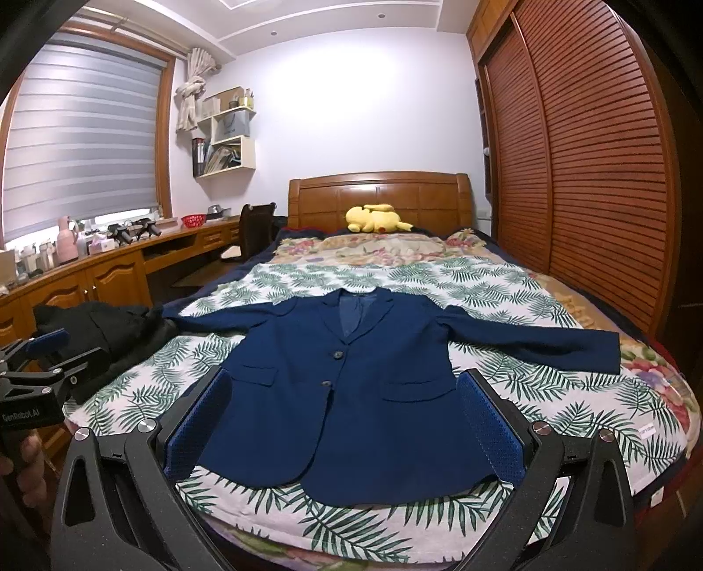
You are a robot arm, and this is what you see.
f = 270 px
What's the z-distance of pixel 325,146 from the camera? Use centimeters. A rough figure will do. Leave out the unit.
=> 206
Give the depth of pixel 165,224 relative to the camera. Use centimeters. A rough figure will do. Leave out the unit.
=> 176
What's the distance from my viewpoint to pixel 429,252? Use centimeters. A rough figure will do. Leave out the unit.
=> 153
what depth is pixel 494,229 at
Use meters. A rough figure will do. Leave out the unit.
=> 1.67
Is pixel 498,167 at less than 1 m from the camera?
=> No.
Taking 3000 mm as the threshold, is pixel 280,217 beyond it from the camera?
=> No.
